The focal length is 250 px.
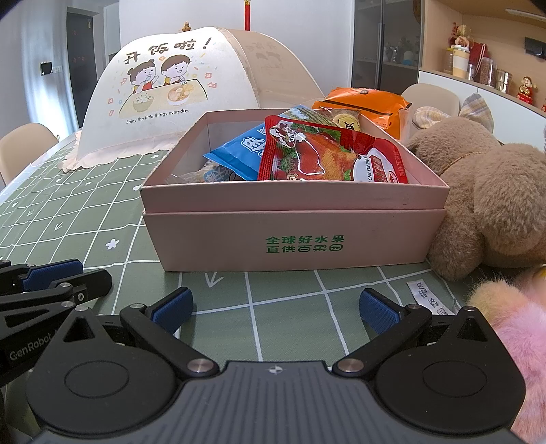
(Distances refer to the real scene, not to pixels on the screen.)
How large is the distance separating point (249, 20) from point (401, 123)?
5.805 ft

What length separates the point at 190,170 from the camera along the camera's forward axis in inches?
8.74

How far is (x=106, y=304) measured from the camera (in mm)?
143

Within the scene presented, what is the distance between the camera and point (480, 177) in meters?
0.125

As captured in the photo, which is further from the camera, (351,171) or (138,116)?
(138,116)

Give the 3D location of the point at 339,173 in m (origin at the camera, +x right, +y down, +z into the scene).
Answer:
(0.043, -0.038, 0.167)

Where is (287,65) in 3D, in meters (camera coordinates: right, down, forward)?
(0.028, -0.417, 0.551)

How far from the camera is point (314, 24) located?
1467mm

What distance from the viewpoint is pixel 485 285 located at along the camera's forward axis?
104mm

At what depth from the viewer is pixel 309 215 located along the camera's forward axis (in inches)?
5.65

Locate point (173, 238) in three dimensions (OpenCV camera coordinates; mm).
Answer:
(-64, 5, 151)

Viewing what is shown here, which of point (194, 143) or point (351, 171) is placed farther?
point (194, 143)

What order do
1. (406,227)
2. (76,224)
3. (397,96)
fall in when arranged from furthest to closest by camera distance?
(397,96) > (76,224) > (406,227)

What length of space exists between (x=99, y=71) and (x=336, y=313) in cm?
446.4

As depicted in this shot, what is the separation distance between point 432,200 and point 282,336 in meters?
0.126

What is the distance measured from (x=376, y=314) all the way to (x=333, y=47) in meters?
2.147

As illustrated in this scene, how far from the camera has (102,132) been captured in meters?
0.356

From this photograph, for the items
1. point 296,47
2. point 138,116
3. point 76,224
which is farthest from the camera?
point 296,47

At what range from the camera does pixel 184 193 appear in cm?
13.3

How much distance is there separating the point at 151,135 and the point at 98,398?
1.380 ft

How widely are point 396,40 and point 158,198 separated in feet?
5.562

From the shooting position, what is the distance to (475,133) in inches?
7.00
